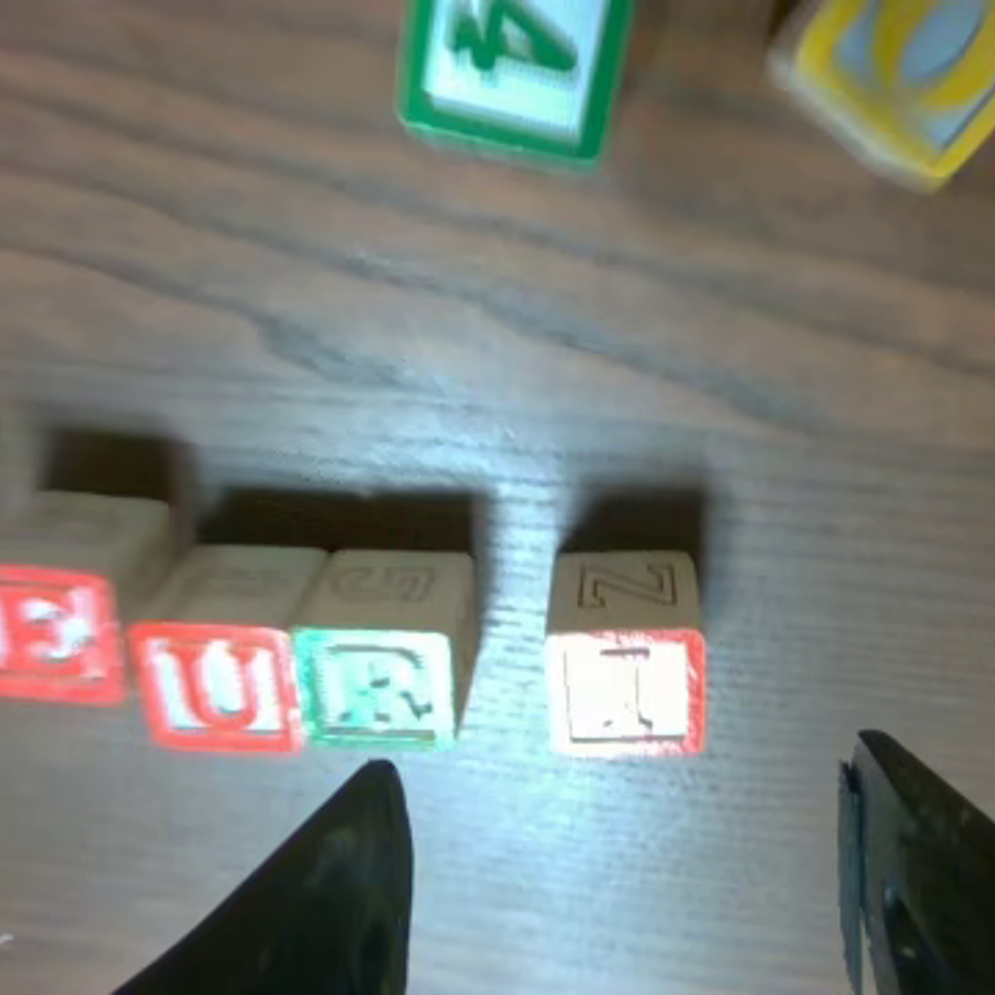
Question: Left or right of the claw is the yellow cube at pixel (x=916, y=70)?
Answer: right

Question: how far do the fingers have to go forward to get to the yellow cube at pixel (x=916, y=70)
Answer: around 7 centimetres

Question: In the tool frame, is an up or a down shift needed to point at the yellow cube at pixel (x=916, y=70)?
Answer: up

